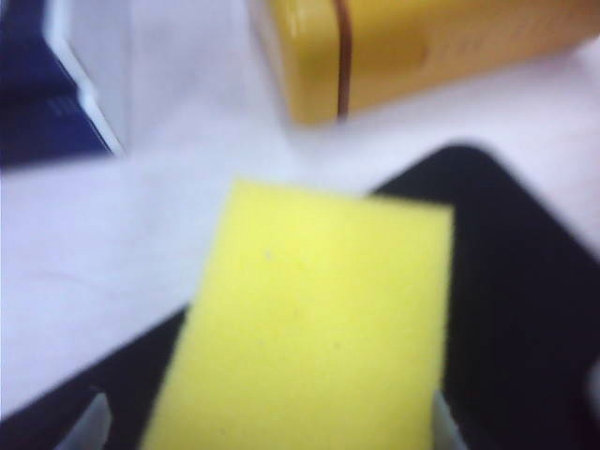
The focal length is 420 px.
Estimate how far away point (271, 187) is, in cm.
13.0
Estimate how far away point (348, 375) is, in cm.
10.8
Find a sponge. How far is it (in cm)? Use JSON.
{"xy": [309, 349], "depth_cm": 11.1}
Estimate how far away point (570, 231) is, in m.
0.154
